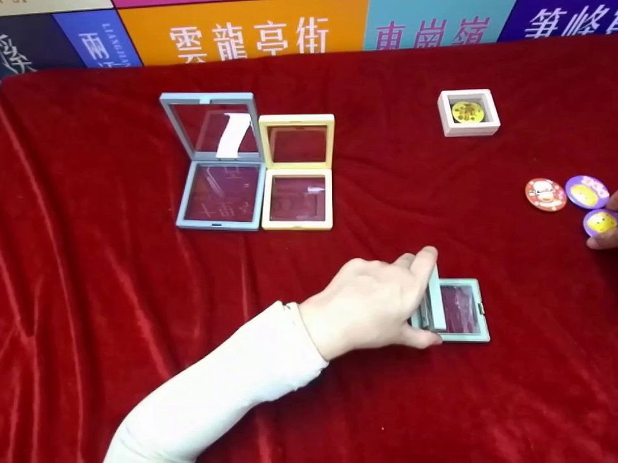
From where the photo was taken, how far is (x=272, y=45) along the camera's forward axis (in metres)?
0.580

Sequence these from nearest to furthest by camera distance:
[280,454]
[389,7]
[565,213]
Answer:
[280,454], [565,213], [389,7]

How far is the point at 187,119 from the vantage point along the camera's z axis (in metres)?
0.519

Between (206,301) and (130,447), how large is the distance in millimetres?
159

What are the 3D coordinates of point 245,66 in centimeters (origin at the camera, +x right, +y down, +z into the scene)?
(-10.7, -27.7, 57.0)

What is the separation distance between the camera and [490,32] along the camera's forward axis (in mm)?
579

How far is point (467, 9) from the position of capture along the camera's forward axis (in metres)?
0.550

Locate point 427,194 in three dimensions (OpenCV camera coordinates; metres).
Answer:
(0.156, -0.048, 0.456)

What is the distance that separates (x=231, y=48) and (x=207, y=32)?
44mm

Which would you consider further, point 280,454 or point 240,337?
point 280,454

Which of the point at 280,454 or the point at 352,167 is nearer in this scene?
the point at 280,454

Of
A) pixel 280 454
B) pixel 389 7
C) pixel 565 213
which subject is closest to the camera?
pixel 280 454

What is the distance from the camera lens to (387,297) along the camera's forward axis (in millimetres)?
294

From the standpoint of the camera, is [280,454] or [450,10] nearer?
[280,454]

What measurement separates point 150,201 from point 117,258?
0.090 m

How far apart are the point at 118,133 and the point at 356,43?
0.416m

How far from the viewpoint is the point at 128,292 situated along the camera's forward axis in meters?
0.405

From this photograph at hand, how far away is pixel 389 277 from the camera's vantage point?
309 mm

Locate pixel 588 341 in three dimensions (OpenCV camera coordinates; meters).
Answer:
(0.299, 0.118, 0.377)

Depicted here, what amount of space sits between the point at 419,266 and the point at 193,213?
0.290 meters

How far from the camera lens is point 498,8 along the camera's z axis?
0.549m

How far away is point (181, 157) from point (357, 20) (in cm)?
35.4

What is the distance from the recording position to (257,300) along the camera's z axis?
1.303ft
